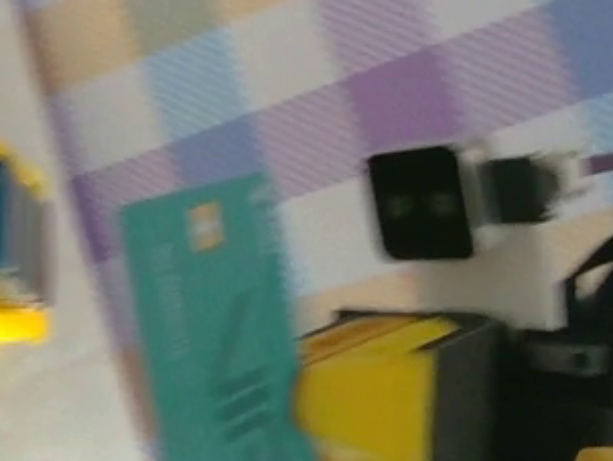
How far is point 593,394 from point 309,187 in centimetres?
49.6

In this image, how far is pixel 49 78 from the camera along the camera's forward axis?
0.778 meters

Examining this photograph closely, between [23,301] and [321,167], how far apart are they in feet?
1.082

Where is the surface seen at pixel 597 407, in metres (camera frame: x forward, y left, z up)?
(0.254, -0.084, -0.052)

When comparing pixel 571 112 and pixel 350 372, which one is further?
pixel 571 112

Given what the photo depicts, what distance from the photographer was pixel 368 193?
302 mm

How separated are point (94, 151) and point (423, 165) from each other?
1.798 ft

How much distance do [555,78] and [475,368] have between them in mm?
507

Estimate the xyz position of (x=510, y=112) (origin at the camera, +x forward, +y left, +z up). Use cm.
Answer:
(70.5, -16.9, 10.1)

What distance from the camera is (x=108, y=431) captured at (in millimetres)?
632

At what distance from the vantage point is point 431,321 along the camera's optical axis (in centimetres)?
26.9

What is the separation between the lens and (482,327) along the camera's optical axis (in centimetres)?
25.2

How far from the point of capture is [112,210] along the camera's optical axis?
771 mm

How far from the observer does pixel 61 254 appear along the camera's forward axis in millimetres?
640

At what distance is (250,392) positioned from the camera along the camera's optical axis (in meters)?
0.206

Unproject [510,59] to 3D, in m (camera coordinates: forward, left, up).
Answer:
(0.704, -0.170, 0.145)

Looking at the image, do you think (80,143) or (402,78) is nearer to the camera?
(402,78)

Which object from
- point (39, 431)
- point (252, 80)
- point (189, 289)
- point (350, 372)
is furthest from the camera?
point (252, 80)

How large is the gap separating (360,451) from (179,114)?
580 millimetres

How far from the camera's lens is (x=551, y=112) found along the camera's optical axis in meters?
0.700

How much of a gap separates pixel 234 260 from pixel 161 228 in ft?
0.078

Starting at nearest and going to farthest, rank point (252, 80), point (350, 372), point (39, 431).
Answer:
point (350, 372), point (39, 431), point (252, 80)

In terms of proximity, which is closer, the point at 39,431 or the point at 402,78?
the point at 39,431
